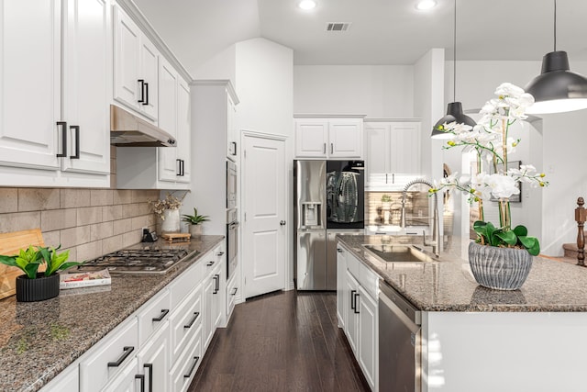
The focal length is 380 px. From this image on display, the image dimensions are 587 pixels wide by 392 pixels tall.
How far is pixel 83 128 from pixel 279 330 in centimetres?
267

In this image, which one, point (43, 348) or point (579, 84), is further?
point (579, 84)

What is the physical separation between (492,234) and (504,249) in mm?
90

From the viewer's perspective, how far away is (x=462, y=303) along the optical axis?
1.48 metres

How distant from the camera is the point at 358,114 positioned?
557 centimetres

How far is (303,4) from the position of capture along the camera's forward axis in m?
4.05

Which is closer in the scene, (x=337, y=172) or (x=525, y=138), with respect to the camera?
(x=337, y=172)

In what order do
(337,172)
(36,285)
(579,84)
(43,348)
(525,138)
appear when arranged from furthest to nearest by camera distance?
1. (525,138)
2. (337,172)
3. (579,84)
4. (36,285)
5. (43,348)

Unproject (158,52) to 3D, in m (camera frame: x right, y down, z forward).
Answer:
(-0.97, -1.02, 2.69)

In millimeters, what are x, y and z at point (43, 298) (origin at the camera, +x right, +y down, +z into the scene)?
(-972, 400, 1467)

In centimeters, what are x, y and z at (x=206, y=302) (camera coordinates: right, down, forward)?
(-68, 83, 295)

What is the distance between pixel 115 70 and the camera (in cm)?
194

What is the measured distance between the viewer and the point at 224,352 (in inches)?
123

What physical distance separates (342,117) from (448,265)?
11.2ft

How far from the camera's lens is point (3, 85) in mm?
1136

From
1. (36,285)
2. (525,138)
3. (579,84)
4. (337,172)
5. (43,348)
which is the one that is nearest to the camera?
(43,348)

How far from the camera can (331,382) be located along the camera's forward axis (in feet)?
8.67

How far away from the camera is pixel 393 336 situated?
181 cm

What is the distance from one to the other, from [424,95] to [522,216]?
3.04 meters

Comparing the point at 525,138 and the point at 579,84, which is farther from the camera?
the point at 525,138

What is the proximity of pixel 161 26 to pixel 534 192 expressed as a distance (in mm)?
5745

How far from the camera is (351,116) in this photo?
5.24m

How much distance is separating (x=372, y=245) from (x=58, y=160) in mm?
2345
